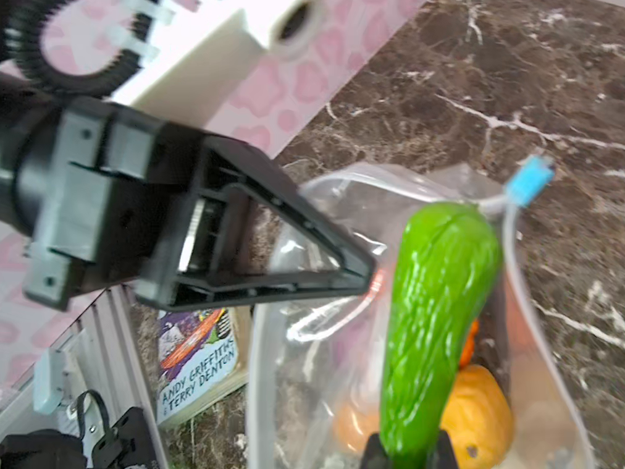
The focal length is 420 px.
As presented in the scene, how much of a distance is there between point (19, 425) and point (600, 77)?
85.9cm

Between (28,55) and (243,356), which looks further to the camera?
(243,356)

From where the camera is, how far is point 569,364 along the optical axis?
304 mm

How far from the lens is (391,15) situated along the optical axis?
26.77 inches

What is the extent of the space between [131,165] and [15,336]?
0.67m

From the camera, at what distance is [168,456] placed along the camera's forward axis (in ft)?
1.66

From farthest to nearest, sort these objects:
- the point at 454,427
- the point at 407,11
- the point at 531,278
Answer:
the point at 407,11, the point at 531,278, the point at 454,427

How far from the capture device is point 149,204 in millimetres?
167

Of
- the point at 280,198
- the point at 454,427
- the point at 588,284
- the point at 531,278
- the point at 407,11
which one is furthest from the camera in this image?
the point at 407,11

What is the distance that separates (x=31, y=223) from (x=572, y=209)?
0.39 m

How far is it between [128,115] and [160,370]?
451mm

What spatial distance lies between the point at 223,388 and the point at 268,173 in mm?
362

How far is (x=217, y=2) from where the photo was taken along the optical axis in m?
0.17

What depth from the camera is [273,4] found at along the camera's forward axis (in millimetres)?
160

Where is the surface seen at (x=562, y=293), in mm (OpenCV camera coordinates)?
(218, 49, 328)

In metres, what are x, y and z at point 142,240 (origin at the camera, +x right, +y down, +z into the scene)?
(-0.060, 0.002, 0.173)

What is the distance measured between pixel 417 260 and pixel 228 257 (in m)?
0.12

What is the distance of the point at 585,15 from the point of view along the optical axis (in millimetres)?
437

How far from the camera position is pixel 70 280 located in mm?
155

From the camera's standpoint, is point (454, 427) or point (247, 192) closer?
point (247, 192)

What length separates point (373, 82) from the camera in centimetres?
59.6

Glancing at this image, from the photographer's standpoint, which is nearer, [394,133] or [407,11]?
[394,133]

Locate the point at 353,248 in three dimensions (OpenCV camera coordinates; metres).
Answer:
(0.018, 0.005, 0.169)
